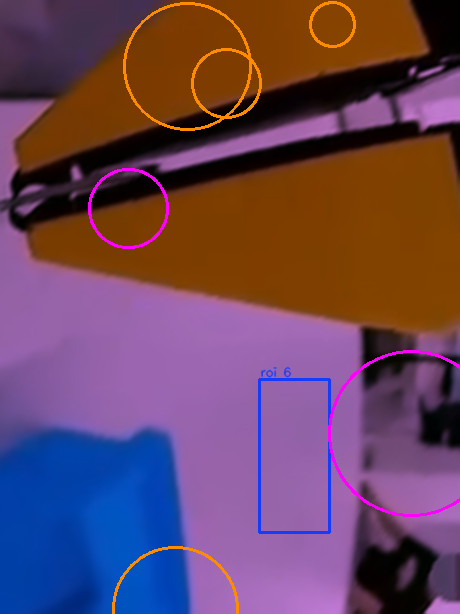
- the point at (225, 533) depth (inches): 13.9
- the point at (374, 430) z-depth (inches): 84.0
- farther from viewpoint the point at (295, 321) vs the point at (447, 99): point at (447, 99)
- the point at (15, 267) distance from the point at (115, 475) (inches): 3.5
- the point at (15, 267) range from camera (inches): 7.0
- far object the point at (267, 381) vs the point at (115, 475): point at (267, 381)
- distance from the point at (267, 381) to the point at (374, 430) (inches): 74.8
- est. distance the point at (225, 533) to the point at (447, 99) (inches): 161.3
